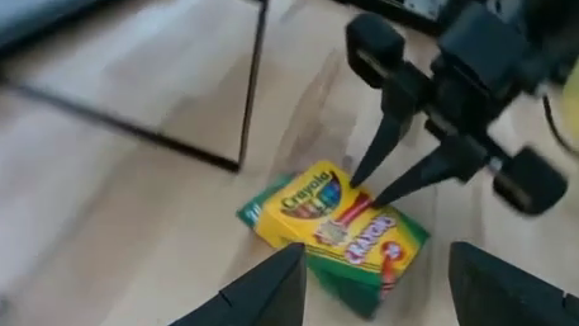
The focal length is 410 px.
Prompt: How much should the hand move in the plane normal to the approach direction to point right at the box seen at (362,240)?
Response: right: 0.1 inches; down: 2.7 inches

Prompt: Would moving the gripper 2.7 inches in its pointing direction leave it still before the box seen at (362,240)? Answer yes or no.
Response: yes

